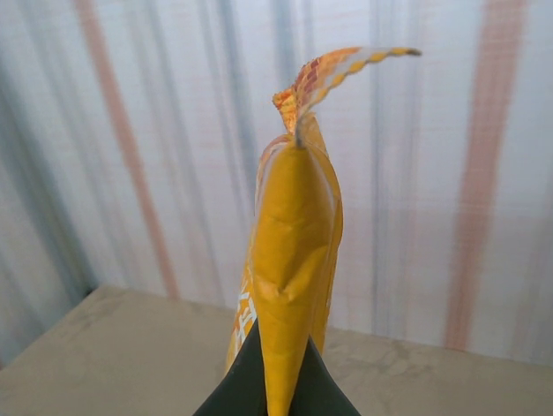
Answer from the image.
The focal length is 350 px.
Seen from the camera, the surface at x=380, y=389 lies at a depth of 22.8 inches.
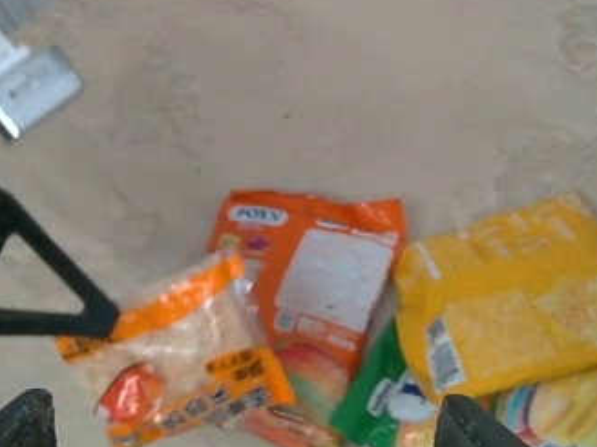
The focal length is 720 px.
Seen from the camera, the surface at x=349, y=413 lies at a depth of 16.1 inches.
